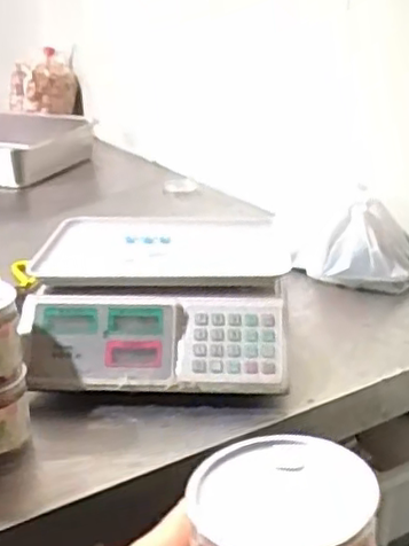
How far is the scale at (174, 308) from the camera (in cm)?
98.4
